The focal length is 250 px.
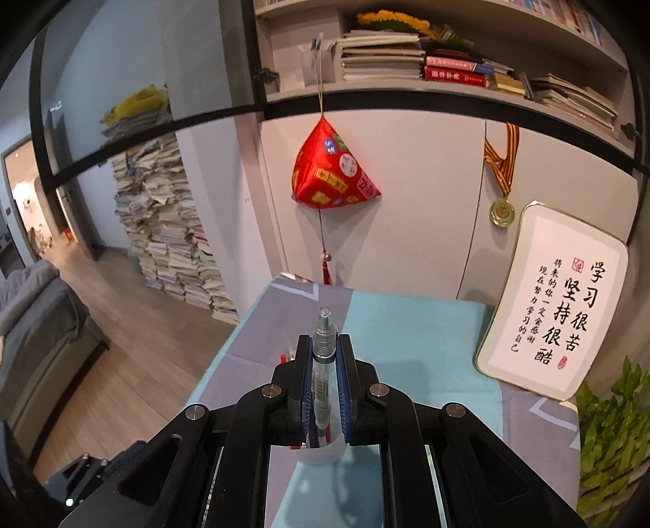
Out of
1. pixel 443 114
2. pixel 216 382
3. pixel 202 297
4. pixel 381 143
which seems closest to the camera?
pixel 216 382

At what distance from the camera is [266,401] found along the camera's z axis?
73 millimetres

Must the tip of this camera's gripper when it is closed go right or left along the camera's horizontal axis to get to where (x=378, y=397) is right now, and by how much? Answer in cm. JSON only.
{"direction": "right", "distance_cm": 1.7}

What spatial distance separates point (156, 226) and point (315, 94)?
39.65 inches

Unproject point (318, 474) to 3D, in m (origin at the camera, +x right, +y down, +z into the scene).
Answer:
(-0.006, 0.224, 0.221)

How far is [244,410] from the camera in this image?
0.068 metres

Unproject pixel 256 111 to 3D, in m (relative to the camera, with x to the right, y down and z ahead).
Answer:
(-0.159, -0.398, 0.488)

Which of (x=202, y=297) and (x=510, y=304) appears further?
(x=202, y=297)

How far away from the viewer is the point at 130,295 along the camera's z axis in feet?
4.658

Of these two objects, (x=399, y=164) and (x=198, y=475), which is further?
(x=399, y=164)

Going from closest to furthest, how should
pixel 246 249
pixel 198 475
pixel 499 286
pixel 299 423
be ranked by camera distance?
pixel 198 475 → pixel 299 423 → pixel 499 286 → pixel 246 249

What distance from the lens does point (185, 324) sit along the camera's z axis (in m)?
1.161

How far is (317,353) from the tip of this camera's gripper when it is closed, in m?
0.016

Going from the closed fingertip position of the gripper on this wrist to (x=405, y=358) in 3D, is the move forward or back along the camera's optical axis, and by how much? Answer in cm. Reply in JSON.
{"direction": "forward", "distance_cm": 20.4}

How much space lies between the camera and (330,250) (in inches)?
27.42

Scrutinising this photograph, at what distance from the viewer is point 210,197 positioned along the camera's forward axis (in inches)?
25.11

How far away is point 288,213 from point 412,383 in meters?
0.528

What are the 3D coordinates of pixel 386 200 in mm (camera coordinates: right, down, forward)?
(145, -177, 545)

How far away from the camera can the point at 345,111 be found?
448 mm

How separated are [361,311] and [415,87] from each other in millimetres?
462

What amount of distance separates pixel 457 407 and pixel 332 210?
587 millimetres

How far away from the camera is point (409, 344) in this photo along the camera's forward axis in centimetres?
35.2

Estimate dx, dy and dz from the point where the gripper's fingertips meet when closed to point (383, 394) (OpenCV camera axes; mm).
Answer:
(19, 3, -53)

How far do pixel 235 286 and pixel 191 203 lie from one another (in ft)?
1.136

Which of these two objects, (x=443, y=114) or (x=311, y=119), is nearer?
(x=443, y=114)

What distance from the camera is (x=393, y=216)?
1.847 ft

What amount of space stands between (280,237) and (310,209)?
14.8 cm
